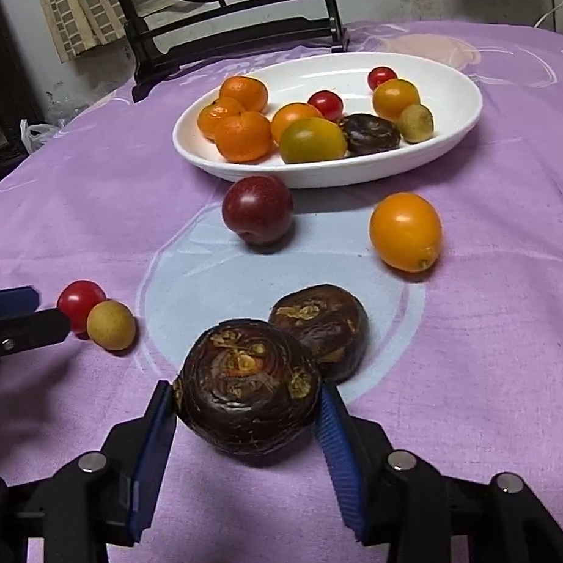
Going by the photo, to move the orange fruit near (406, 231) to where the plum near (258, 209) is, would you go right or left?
left
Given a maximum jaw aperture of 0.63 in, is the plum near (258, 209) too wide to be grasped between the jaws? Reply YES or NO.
YES
